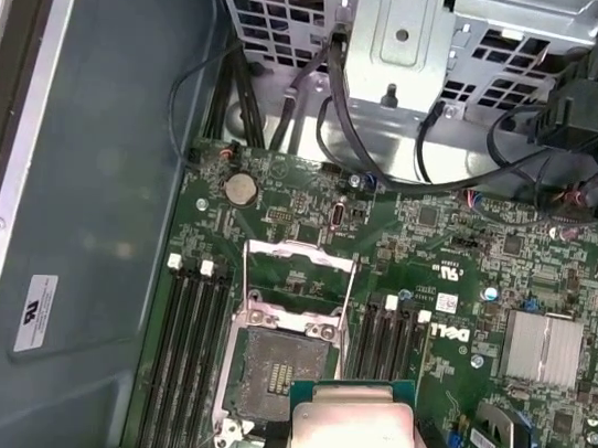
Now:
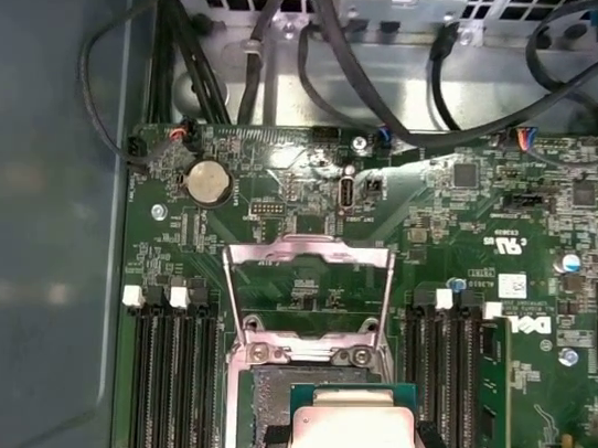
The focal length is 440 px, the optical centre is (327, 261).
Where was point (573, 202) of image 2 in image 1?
[503, 250]
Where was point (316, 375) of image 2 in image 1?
[292, 341]
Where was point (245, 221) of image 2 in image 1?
[262, 222]
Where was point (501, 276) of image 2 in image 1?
[440, 294]
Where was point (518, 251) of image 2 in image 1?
[455, 278]
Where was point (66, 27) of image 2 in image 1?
[166, 73]
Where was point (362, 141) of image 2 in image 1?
[357, 179]
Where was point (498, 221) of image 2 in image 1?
[445, 254]
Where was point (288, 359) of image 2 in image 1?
[275, 325]
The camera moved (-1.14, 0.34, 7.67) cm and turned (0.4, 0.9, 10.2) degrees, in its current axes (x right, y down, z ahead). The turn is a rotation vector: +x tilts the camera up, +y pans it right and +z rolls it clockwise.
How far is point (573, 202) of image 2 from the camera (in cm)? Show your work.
In image 1: (503, 250)
Lens distortion: small
With the camera's turn undone = (503, 250) rotated by (-0.4, -0.9, -10.2) degrees = (491, 223)
Parallax in x = 491 - 573 = -82 px
Pixels from centre = 491 - 327 = 164 px
Depth = (focal length * move right - pixels from centre * move ahead) / parallax = (440 * (-1.14) - 164 * 7.67) / (-82) = (-501.6 - 1257.88) / (-82) = -1759.48 / (-82) = 21.5 cm
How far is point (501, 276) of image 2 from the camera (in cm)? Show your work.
In image 1: (440, 294)
Lens distortion: small
With the camera's turn undone = (440, 294) rotated by (-0.4, -0.9, -10.2) degrees = (437, 277)
Parallax in x = 437 - 501 = -64 px
Pixels from centre = 437 - 327 = 110 px
Depth = (focal length * move right - pixels from centre * move ahead) / parallax = (440 * (-1.14) - 110 * 7.67) / (-64) = (-501.6 - 843.7) / (-64) = -1345.3 / (-64) = 21.0 cm
